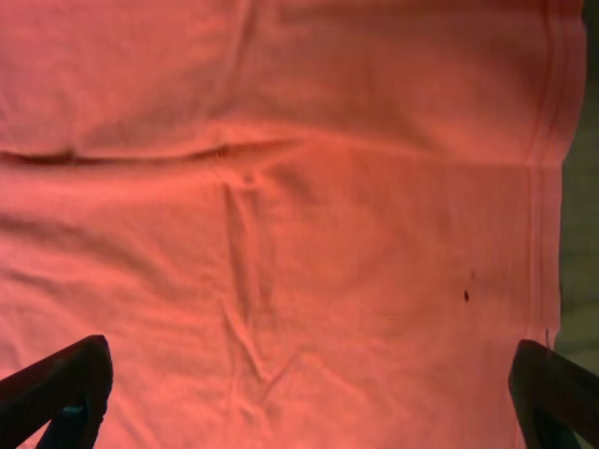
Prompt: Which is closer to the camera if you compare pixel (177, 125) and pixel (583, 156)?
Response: pixel (583, 156)

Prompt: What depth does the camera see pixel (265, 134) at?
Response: 217mm

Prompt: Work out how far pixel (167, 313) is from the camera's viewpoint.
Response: 254mm

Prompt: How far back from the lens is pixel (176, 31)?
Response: 217mm

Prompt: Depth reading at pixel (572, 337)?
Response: 200mm

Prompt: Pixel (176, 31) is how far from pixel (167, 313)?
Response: 164mm

